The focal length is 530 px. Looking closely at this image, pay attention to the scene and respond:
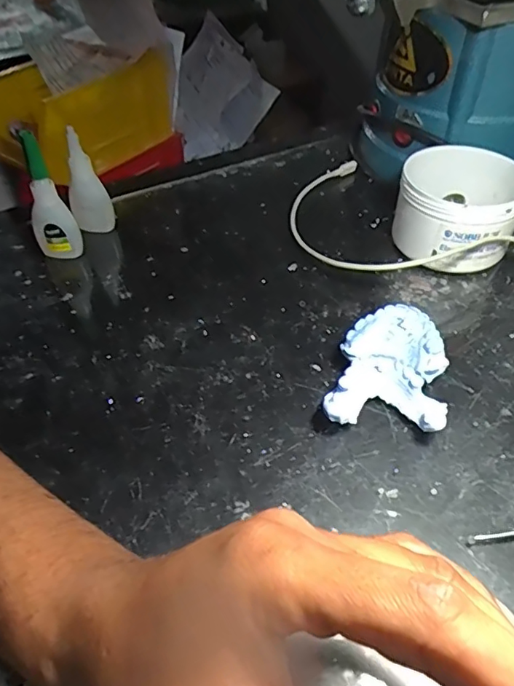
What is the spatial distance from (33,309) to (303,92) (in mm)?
674

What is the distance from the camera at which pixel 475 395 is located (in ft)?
1.095

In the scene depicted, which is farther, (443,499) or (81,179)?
(81,179)

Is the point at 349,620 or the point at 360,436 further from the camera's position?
the point at 360,436

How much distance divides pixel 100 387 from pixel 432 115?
0.344 meters

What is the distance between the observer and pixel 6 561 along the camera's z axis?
7.61 inches

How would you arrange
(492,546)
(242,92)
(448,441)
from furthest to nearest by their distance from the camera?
(242,92)
(448,441)
(492,546)

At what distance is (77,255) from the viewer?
0.432 metres

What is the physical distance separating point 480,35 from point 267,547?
401mm

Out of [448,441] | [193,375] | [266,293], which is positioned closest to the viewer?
[448,441]

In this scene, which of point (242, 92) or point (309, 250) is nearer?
point (309, 250)

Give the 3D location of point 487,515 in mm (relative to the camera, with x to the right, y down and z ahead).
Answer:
(121, 91, 280)

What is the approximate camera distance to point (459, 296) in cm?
39.7

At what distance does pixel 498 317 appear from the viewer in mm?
379

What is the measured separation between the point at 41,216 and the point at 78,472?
0.219m

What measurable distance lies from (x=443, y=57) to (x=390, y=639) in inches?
16.89

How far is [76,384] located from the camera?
1.121ft

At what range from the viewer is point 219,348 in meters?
0.362

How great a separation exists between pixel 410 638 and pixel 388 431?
197mm

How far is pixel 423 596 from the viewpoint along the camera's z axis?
12.7cm

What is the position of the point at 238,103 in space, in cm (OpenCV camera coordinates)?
(-2.6, -33.2, 73.8)

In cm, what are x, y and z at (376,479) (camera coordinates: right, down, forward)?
(6.6, 7.6, 29.4)

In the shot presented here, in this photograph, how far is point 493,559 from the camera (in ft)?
0.866
